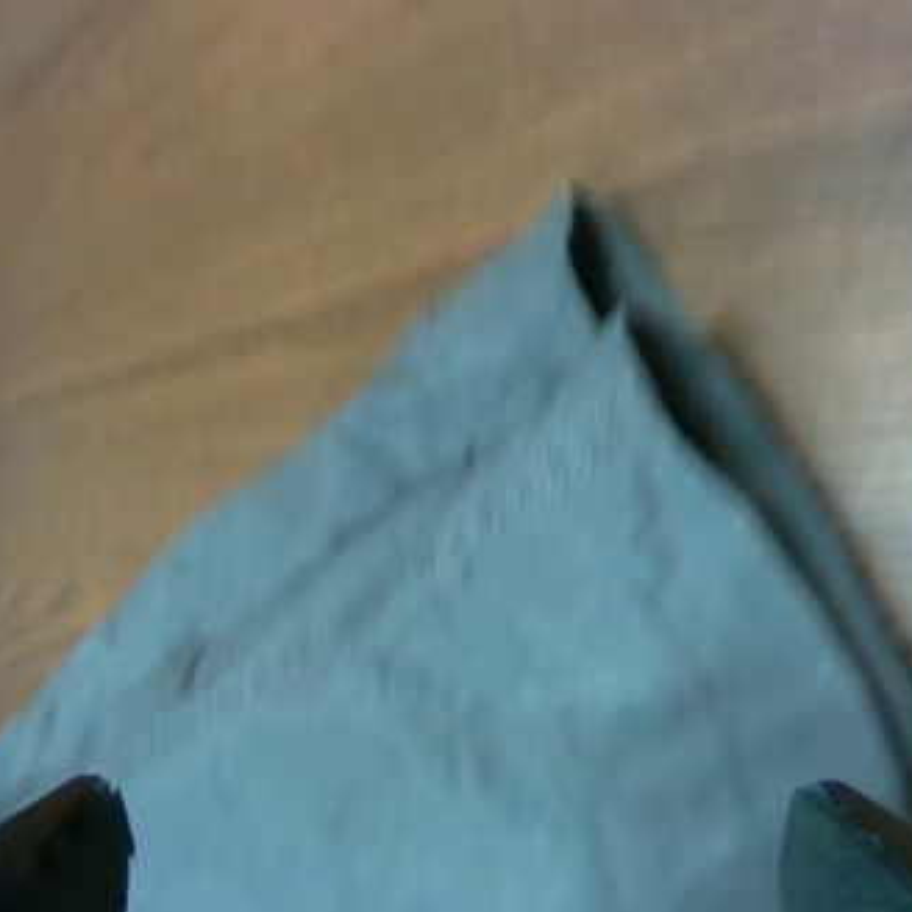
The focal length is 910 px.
(1) Does the TCP fall short of the grey cloth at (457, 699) after 200 mm along its heading?
Solution: no
(2) Does the direction the gripper faces take it within 40 mm of the grey cloth?
Solution: no
